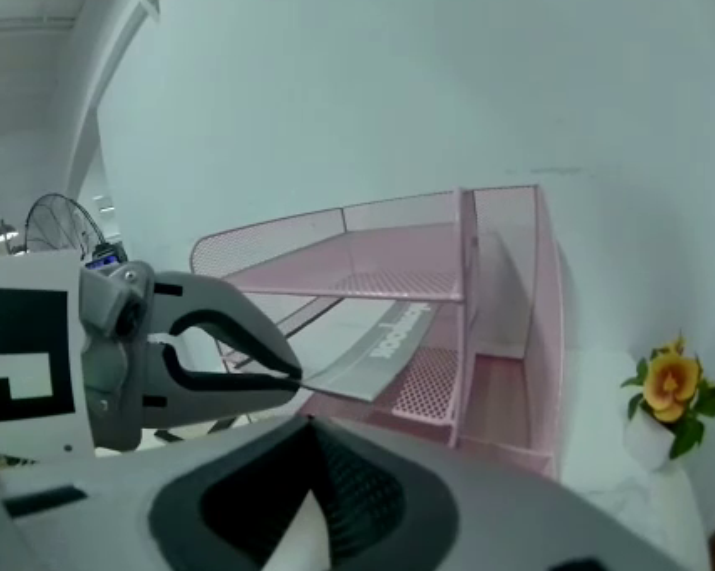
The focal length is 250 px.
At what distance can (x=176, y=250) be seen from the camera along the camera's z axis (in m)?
0.870

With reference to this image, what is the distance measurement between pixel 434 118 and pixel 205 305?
1.430 ft

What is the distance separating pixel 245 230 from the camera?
0.845ft

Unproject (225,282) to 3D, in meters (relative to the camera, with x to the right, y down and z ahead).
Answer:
(-0.085, -0.003, 0.149)

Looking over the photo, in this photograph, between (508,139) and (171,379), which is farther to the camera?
(508,139)

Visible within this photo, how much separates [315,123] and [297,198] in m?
0.167

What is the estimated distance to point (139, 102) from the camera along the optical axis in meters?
0.685

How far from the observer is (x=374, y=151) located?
1.440ft

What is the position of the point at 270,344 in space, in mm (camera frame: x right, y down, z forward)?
(-58, 40, 161)

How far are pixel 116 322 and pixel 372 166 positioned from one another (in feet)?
1.502

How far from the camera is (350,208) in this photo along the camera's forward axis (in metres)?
0.447

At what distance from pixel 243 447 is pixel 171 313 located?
0.308 ft

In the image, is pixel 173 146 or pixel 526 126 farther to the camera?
pixel 173 146

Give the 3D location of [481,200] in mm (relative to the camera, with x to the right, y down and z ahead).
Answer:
(187, -127, 359)

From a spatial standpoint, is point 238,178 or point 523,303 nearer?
point 523,303

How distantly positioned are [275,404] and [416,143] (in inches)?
17.23

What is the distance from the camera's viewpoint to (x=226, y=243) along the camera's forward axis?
0.237m

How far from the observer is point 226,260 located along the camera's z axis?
0.238 m

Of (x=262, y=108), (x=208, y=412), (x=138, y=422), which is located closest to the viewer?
(x=138, y=422)

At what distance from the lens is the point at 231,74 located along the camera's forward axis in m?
0.489

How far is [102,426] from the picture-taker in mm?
78

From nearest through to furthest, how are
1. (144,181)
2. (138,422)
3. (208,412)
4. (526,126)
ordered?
(138,422), (208,412), (526,126), (144,181)

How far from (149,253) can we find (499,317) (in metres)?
1.438
